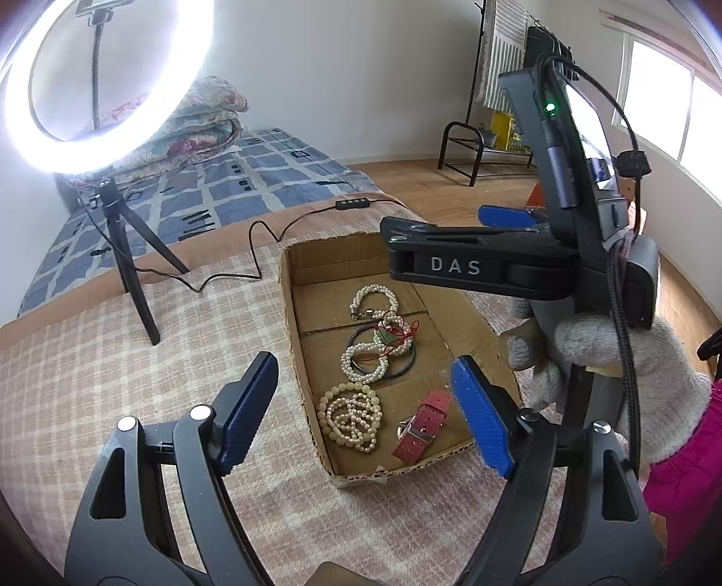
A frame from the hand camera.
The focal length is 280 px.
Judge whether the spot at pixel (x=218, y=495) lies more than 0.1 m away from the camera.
no
